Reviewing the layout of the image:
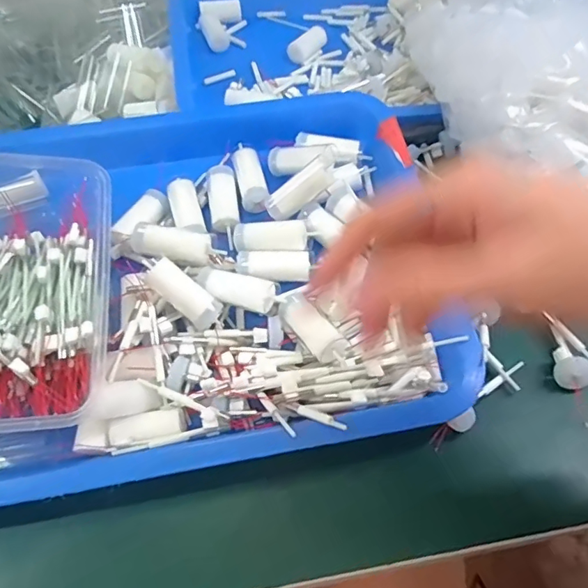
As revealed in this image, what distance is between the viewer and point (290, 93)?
44.7 centimetres

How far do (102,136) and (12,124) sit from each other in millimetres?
179

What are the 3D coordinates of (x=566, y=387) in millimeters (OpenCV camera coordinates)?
(157, 54, 295)

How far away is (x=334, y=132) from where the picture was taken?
0.40 m

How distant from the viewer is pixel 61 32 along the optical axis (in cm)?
52.8

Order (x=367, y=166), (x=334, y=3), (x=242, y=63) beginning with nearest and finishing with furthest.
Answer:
(x=367, y=166), (x=242, y=63), (x=334, y=3)

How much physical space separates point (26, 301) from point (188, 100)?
0.21m

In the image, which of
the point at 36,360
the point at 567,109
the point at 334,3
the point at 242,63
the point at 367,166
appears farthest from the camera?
the point at 334,3

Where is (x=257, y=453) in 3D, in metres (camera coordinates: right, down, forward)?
(-0.019, 0.084, 0.267)

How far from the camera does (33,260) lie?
1.020 ft

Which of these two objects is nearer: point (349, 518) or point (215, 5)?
point (349, 518)

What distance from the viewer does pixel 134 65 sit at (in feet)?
1.51

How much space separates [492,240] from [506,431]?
0.571ft

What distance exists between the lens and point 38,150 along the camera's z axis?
359 mm

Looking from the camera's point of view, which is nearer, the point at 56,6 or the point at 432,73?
the point at 432,73

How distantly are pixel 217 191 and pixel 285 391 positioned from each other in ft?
0.53

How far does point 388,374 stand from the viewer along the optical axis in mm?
303

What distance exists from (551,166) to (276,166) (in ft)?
0.62

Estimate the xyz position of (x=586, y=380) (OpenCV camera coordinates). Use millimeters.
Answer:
(169, 50, 294)

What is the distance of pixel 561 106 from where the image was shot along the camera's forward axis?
33.2cm

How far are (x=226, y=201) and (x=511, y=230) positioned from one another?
0.24 metres

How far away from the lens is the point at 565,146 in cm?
33.0
